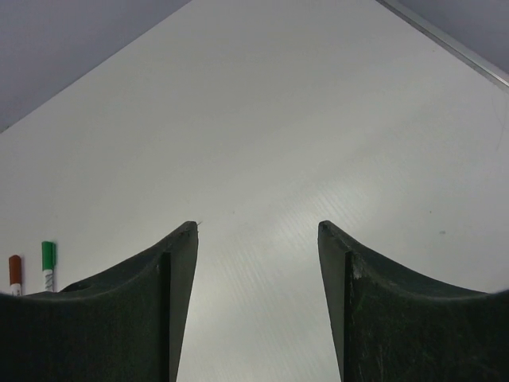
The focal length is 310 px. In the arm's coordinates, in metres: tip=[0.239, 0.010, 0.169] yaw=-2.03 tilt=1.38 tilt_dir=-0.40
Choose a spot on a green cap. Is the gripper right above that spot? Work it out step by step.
Green cap: pixel (48, 247)
Going straight down, the gripper lands at: (317, 288)
Error right in the image: about -0.338 m
Error up in the image: about 0.073 m
Image right, in the arm's axes = (cos(yaw), sin(yaw)) = (cos(-2.03), sin(-2.03)) = (-0.443, -0.896)
Image up, in the arm's axes = (-sin(yaw), cos(yaw)) = (0.896, -0.443)
Move = error right * image right + error up * image up = -0.338 * (-0.443, -0.896) + 0.073 * (0.896, -0.443) = (0.215, 0.271) m
New position = tip + move = (0.239, 0.010) + (0.215, 0.271) = (0.454, 0.281) m
Length of the move = sqrt(0.215^2 + 0.271^2) = 0.346 m
Lined up (within 0.02 m)? 0.346 >= 0.02, so no
